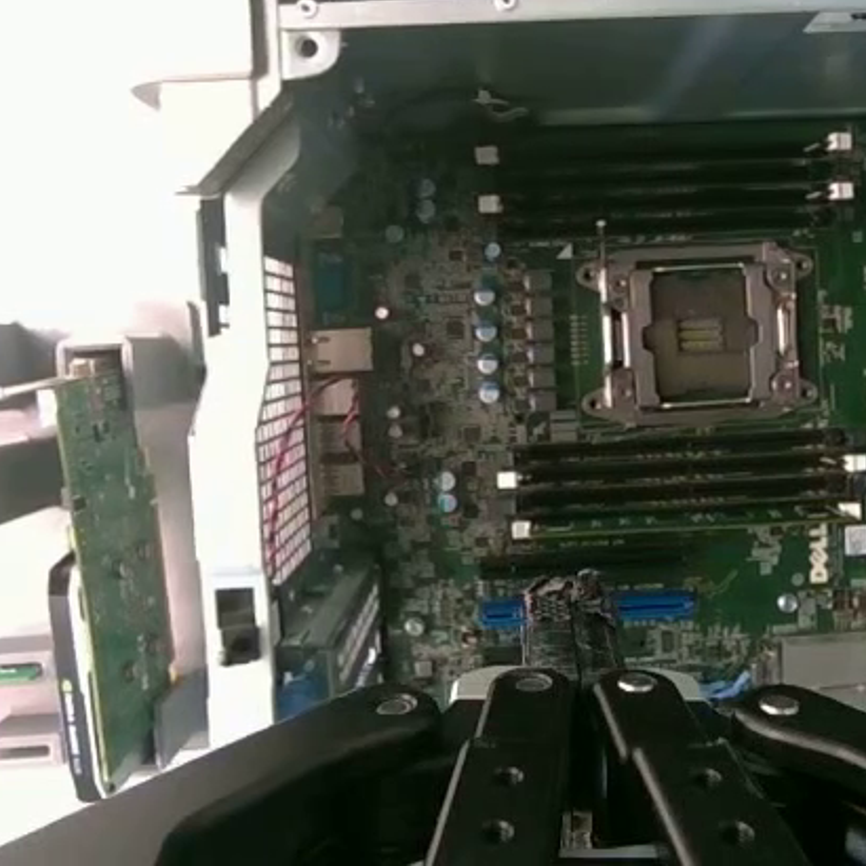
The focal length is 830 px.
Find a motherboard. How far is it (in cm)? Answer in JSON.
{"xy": [690, 361], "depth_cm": 35.8}
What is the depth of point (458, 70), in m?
0.271
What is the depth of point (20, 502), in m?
0.337
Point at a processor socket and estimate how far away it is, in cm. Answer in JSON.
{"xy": [698, 319], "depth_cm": 35.7}
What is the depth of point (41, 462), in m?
0.356
